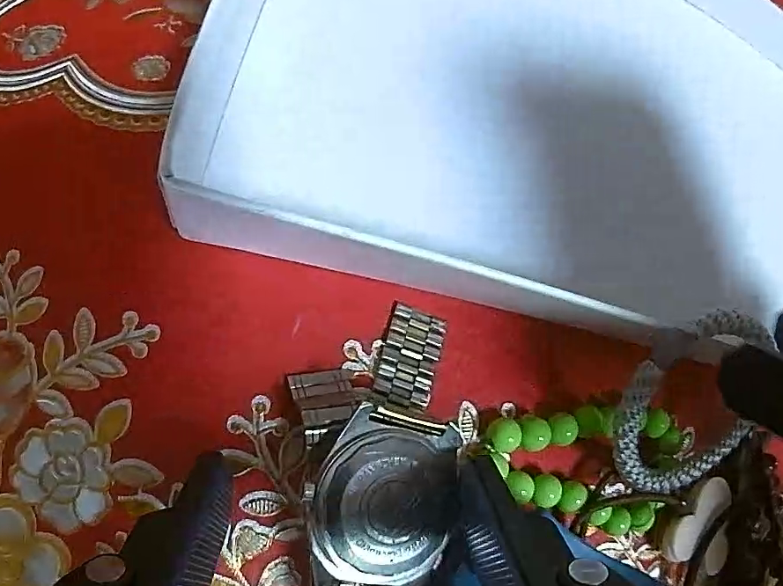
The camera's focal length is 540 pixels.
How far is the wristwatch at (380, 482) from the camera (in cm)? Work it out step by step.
True size: about 3.4 cm
Edges: (303, 490), (456, 475)
Size in pixels = sqrt((456 - 303)^2 + (490 - 475)^2) = 154 px
Distance from the camera = focal length * true size / size in pixels = 540 * 3.4 / 154 = 11.9 cm
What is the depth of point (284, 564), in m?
0.127
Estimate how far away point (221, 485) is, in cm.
10.8
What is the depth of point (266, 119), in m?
0.146
